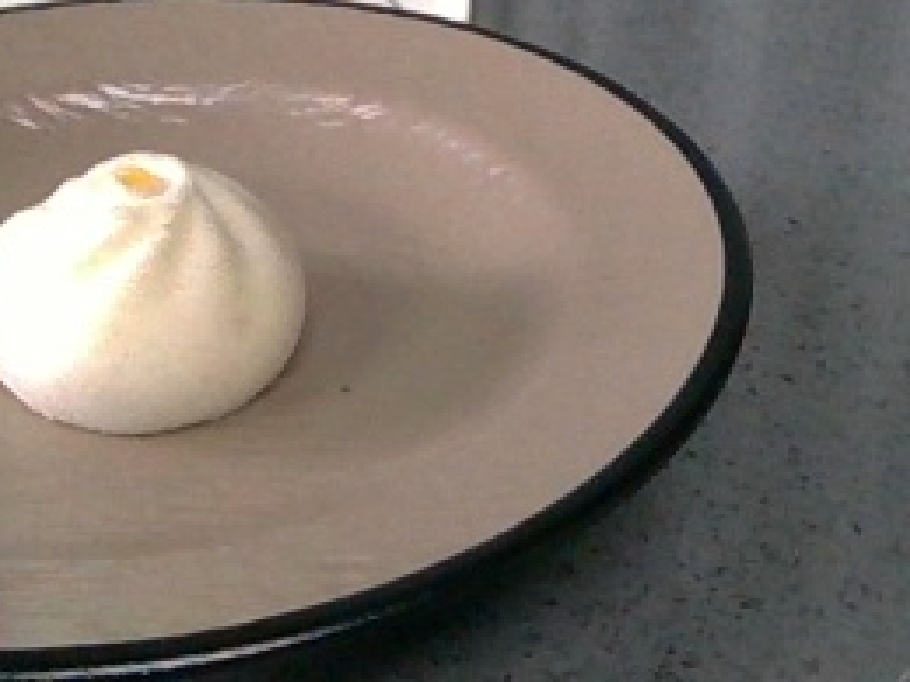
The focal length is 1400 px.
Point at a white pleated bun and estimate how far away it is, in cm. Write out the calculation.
Location: (141, 306)
Edges: (5, 383), (275, 221)
Apparent size = sqrt((275 - 5)^2 + (383 - 221)^2) = 315 px
Actual size ≈ 5.4 cm
Distance from the camera = focal length * actual size / apparent size = 1400 * 5.4 / 315 = 24.0 cm
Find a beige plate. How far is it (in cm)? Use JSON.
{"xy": [481, 313], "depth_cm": 26.8}
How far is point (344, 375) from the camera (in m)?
0.258
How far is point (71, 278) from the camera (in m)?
0.228
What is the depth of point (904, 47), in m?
0.465
